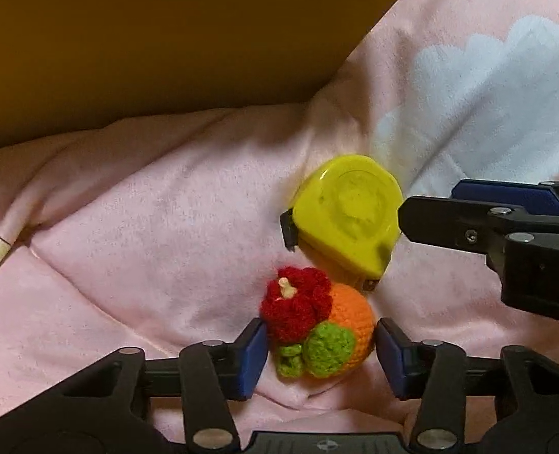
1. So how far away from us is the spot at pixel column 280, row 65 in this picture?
17.6 cm
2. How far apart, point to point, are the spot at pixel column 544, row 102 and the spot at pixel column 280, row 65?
14.1 cm
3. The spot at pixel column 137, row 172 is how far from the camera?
16.1 cm
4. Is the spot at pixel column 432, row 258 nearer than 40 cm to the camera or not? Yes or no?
yes
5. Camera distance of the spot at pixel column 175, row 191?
16.1 cm
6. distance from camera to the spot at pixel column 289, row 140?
19.3 cm
